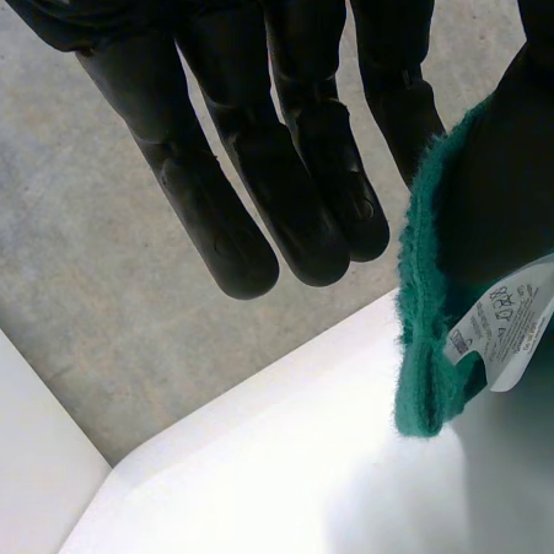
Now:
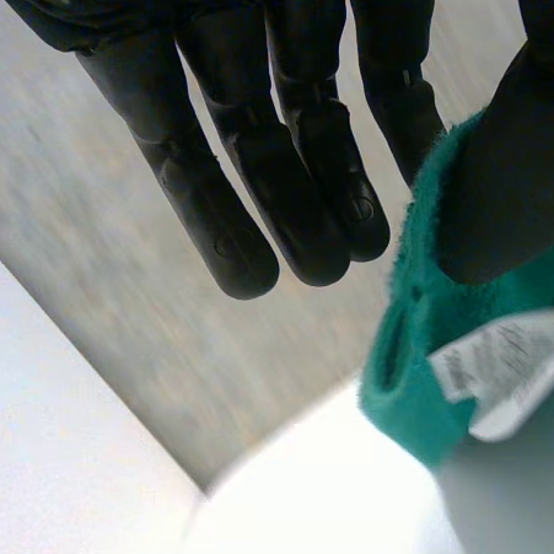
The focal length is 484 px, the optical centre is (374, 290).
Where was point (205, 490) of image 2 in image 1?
[113, 465]
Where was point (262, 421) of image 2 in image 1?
[177, 401]
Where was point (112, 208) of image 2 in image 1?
[39, 175]
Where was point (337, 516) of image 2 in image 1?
[222, 489]
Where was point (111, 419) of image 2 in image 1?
[17, 386]
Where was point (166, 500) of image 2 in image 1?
[67, 471]
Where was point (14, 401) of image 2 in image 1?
out of view
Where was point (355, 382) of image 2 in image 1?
[272, 369]
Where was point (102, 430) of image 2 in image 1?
[5, 396]
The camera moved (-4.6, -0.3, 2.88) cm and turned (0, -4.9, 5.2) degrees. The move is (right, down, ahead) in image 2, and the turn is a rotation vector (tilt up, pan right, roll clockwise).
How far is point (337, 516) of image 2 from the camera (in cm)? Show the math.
In image 1: (222, 489)
Lens distortion: small
Without the rotation = (222, 489) rotated by (0, 4.9, -5.2) degrees = (284, 496)
Shift in x = 284 − 337 = -53 px
Pixels from centre = 284 − 374 = -90 px
Depth = (focal length × move right − pixels from centre × move ahead) / shift = (484 × (-4.6) − (-90) × 2.88) / (-53) = (-2226.4 − (-259.2)) / (-53) = -1967.2 / (-53) = 37.1 cm
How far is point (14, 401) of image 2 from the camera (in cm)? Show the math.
In image 1: out of view, so can't triangulate
Estimated depth ≈ 45.3 cm
